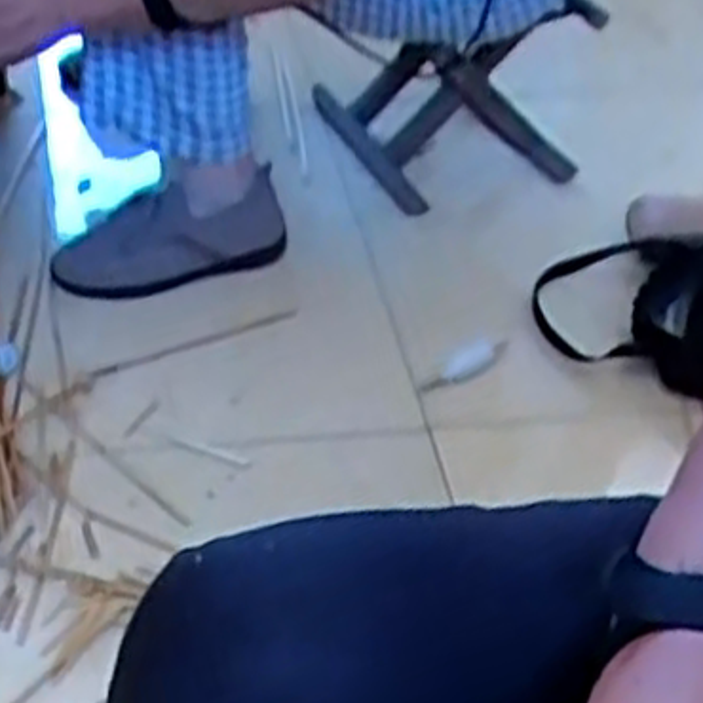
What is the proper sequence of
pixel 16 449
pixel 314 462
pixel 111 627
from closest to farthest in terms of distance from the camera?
pixel 111 627
pixel 16 449
pixel 314 462

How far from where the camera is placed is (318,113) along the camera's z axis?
147.7 cm

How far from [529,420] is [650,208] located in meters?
0.343

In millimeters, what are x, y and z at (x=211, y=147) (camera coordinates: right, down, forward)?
(-128, -185, 1155)

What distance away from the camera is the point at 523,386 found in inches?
44.65

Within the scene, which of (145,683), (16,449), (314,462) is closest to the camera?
(145,683)

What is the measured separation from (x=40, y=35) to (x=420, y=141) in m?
0.491

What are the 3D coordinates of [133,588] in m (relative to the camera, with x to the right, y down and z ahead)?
(-0.166, 0.181, 0.946)

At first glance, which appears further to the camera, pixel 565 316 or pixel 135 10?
pixel 565 316

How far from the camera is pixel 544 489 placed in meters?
1.124

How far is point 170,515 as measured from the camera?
1.016 m

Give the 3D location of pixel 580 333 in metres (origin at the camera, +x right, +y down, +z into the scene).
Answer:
(0.228, -0.017, 1.284)

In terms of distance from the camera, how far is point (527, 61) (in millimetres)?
1657

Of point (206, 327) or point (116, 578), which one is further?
point (206, 327)

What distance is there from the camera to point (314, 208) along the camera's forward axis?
146.3 cm

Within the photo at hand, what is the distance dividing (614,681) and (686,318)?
87.5cm

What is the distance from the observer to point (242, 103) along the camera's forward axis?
1.164 m

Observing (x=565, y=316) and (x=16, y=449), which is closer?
(x=16, y=449)

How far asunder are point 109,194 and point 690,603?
4.440 feet

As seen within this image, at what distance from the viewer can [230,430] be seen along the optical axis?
3.575ft

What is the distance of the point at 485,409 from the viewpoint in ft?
3.667

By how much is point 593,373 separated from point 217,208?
37.9 cm

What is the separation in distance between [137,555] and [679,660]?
67.9 cm
